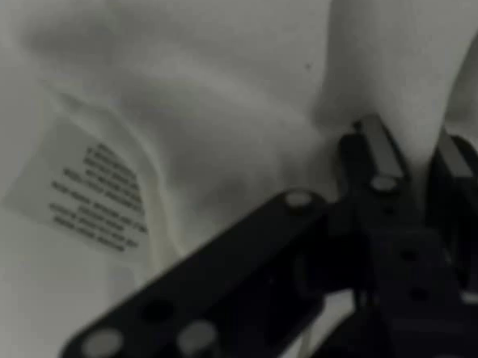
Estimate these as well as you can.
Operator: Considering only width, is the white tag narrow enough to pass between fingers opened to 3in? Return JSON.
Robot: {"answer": true}
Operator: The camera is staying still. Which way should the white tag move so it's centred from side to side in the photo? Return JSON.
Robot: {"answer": "right"}
